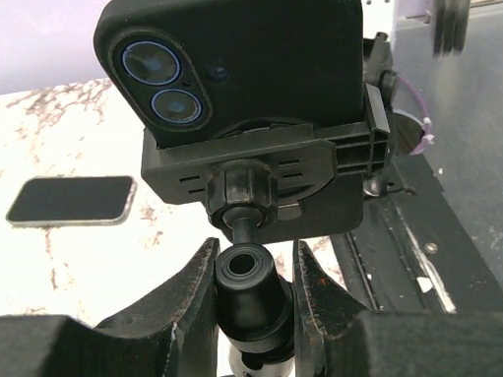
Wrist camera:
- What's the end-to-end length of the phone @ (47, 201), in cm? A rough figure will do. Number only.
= 15
